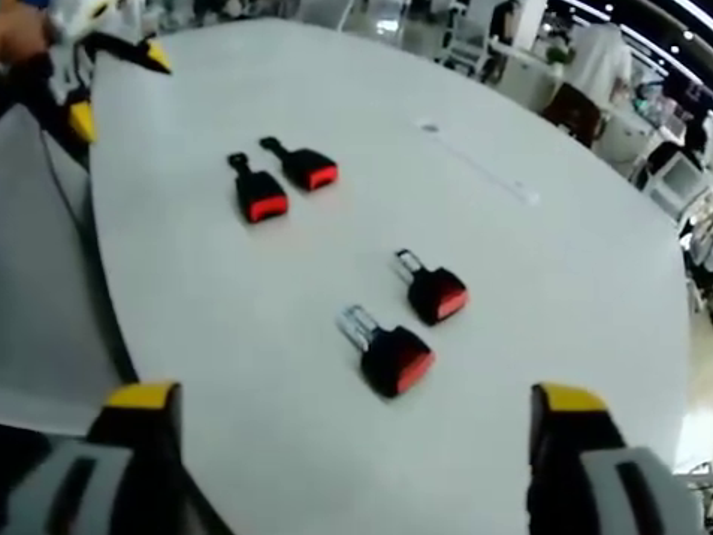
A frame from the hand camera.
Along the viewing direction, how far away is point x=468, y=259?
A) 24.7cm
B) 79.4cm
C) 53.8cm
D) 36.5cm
D) 36.5cm
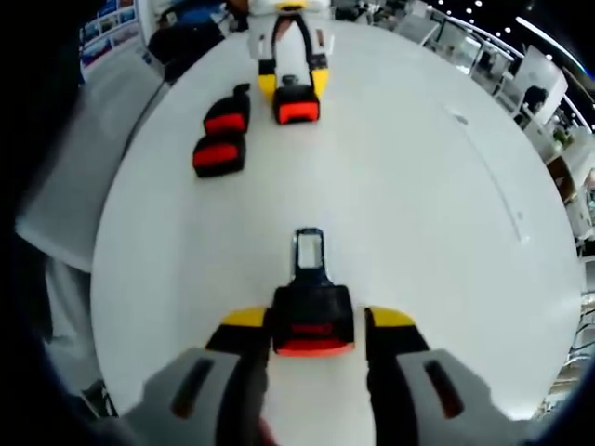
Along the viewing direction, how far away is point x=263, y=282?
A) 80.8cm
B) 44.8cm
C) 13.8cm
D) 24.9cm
C) 13.8cm
